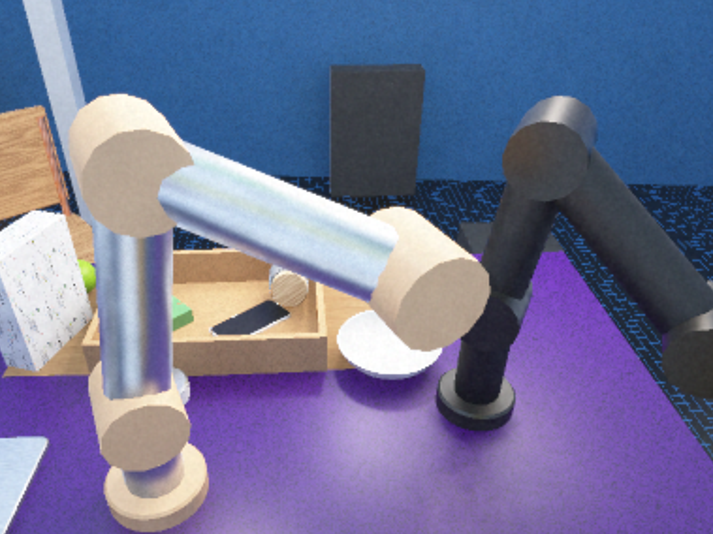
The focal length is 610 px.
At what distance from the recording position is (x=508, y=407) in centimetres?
92.3

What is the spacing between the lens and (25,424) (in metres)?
0.91

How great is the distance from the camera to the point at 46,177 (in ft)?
6.83

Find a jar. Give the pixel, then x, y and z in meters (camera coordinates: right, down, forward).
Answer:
(286,286), at (-0.130, 0.038, 1.118)

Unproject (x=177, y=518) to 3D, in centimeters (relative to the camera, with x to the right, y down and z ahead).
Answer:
(-23.2, 32.6, 75.4)

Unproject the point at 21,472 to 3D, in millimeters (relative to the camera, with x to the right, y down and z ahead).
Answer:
(-472, 290, 812)

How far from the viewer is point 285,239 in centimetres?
56.0

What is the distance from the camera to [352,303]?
120.6 cm

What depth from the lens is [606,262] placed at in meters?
0.71

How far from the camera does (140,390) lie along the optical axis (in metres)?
0.66

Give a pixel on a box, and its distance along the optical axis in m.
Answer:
(31, 288), 0.971 m

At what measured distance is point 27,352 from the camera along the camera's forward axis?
0.98 m

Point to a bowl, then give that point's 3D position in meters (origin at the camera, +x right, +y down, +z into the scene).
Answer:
[380,348], at (0.043, 0.148, 1.081)
